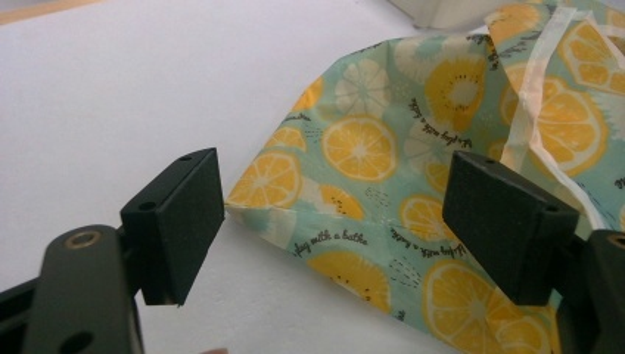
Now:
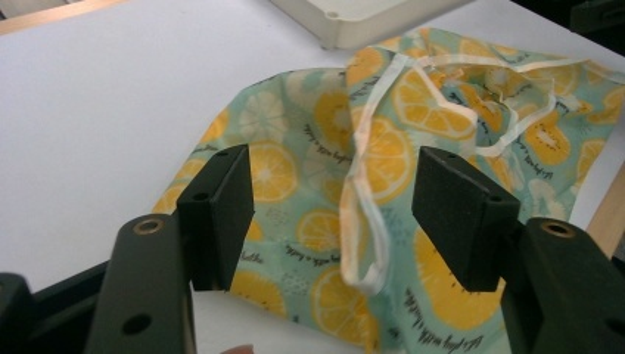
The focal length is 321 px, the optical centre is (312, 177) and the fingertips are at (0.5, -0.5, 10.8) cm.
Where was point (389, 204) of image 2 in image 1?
[579, 178]
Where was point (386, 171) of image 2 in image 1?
[567, 139]
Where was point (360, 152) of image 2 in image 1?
[530, 113]
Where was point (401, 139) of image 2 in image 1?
[582, 102]
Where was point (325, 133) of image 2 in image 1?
[434, 109]
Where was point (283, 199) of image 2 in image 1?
[382, 180]
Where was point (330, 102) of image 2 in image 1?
[450, 72]
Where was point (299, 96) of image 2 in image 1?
[411, 65]
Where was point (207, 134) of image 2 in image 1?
[298, 103]
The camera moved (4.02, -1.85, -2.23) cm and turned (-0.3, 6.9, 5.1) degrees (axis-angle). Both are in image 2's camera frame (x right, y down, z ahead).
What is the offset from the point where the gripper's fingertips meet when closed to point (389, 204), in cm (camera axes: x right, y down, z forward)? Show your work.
Same point in image 1: (579, 178)
Lens distortion: small
With the camera's turn undone = (579, 178) rotated by (0.3, -6.9, -5.1) degrees = (518, 156)
Disparity in x = 518 - 389 = 129 px
Pixels from centre = 518 - 312 = 206 px
Depth = (focal length * move right - pixels from centre * move ahead) / disparity = (321 * 4.02 - 206 * (-2.23)) / 129 = (1290.42 - (-459.38)) / 129 = 1749.8 / 129 = 13.6 cm
Right of the camera = (x - centre x) * depth / focal length = (389 - 312) * 13.6 / 321 = 3.3 cm
Down from the camera = (y - centre y) * depth / focal length = (204 - 177) * 13.6 / 321 = 1.1 cm
Offset = (right, down, depth) - fingertips = (3.3, 1.1, 13.6) - (0.5, -0.5, 10.8) = (2.8, 1.6, 2.8) cm
Between the fingers? no
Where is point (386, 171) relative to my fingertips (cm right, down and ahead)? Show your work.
Same point in image 1: (567, 139)
Lens distortion: small
With the camera's turn undone = (567, 139) rotated by (0.3, -6.9, -5.1) degrees = (505, 121)
Disparity in x = 505 - 386 = 119 px
Pixels from centre = 505 - 312 = 193 px
Depth = (focal length * move right - pixels from centre * move ahead) / disparity = (321 * 4.02 - 193 * (-2.23)) / 119 = (1290.42 - (-430.39)) / 119 = 1720.81 / 119 = 14.5 cm
Right of the camera = (x - centre x) * depth / focal length = (386 - 312) * 14.5 / 321 = 3.3 cm
Down from the camera = (y - centre y) * depth / focal length = (171 - 177) * 14.5 / 321 = -0.3 cm
Offset = (right, down, depth) - fingertips = (3.3, -0.3, 14.5) - (0.5, -0.5, 10.8) = (2.8, 0.2, 3.7) cm
Between the fingers? no
